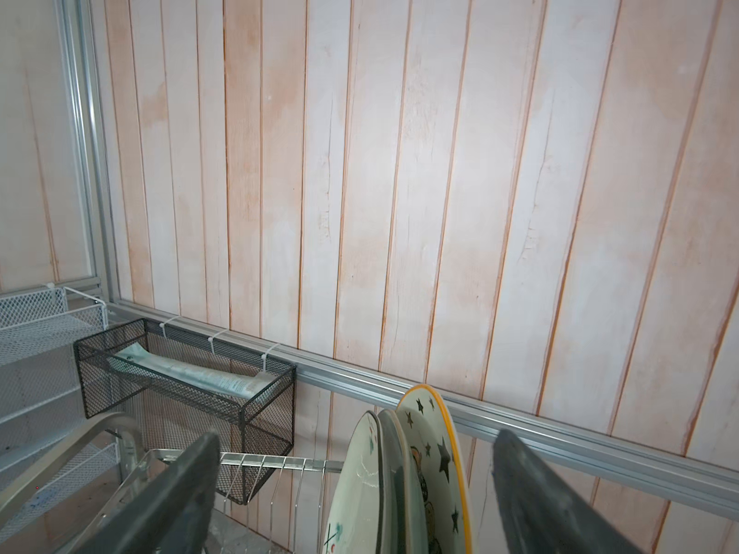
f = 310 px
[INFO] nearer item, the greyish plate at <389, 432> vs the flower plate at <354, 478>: The greyish plate
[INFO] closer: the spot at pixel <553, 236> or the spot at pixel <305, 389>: The spot at pixel <553, 236>
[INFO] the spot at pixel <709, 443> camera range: 35.3 centimeters
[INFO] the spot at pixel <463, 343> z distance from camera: 42.6 centimeters
